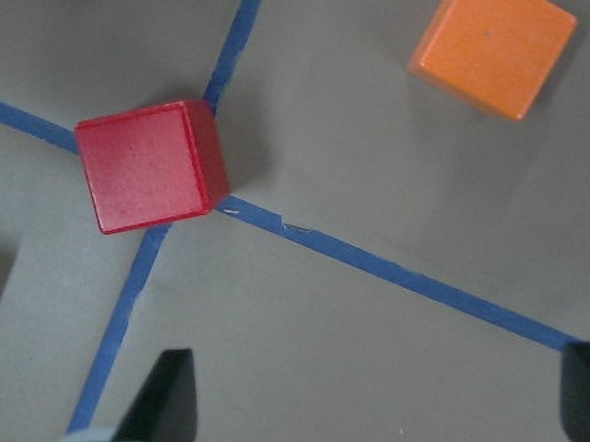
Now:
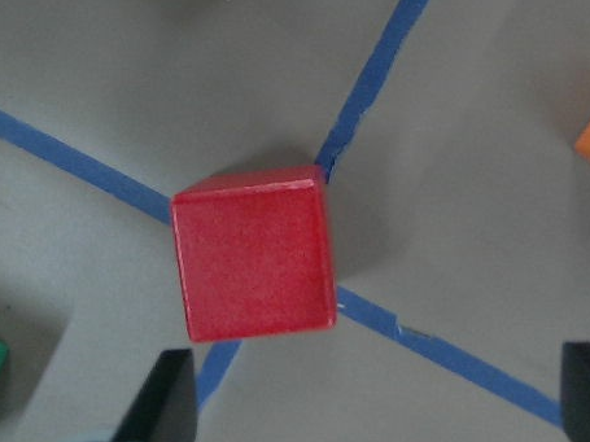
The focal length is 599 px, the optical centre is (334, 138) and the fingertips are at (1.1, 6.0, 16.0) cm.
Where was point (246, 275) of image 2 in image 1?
[137, 180]
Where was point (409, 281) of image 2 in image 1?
[288, 187]
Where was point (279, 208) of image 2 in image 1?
[158, 124]
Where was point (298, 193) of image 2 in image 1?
[172, 111]
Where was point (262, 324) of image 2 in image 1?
[152, 216]
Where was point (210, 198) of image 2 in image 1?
[105, 123]
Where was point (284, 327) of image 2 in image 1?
[169, 216]
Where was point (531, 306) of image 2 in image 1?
[387, 199]
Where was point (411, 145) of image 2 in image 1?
[278, 78]
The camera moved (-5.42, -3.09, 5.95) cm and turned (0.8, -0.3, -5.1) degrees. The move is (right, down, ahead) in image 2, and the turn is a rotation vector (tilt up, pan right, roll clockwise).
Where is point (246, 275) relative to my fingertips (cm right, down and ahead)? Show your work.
In image 1: (137, 180)
Lens distortion: small
Corrected for the turn = (137, 180) rotated by (-0.8, 0.3, 5.1) degrees = (137, 171)
Shift in x = 137 − 246 = -109 px
Pixels from centre = 137 − 334 = -197 px
Depth = (focal length × move right − pixels from centre × move ahead) ÷ shift = (599 × (-5.42) − (-197) × 5.95) ÷ (-109) = (-3246.58 − (-1172.15)) ÷ (-109) = -2074.43 ÷ (-109) = 19.0 cm
Right of the camera = (x − centre x) × depth ÷ focal length = (246 − 334) × 19.0 ÷ 599 = -2.8 cm
Down from the camera = (y − centre y) × depth ÷ focal length = (275 − 138) × 19.0 ÷ 599 = 4.3 cm
From the fingertips = (right, down, depth) − fingertips = (-2.8, 4.3, 19.0) − (1.1, 6.0, 16.0) = (-3.9, -1.7, 3.0) cm
If I closed now, would that point be between the fingertips? no
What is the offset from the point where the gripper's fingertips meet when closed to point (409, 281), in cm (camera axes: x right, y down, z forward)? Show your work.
In image 1: (288, 187)
Lens distortion: small
Corrected for the turn = (288, 187) rotated by (-0.8, 0.3, 5.1) degrees = (287, 191)
Shift in x = 287 − 409 = -122 px
Pixels from centre = 287 − 334 = -47 px
Depth = (focal length × move right − pixels from centre × move ahead) ÷ shift = (599 × (-5.42) − (-47) × 5.95) ÷ (-122) = (-3246.58 − (-279.65)) ÷ (-122) = -2966.93 ÷ (-122) = 24.3 cm
Right of the camera = (x − centre x) × depth ÷ focal length = (409 − 334) × 24.3 ÷ 599 = 3.0 cm
Down from the camera = (y − centre y) × depth ÷ focal length = (281 − 138) × 24.3 ÷ 599 = 5.8 cm
From the fingertips = (right, down, depth) − fingertips = (3.0, 5.8, 24.3) − (1.1, 6.0, 16.0) = (1.9, -0.2, 8.3) cm
If I closed now, would that point be between the fingertips? no
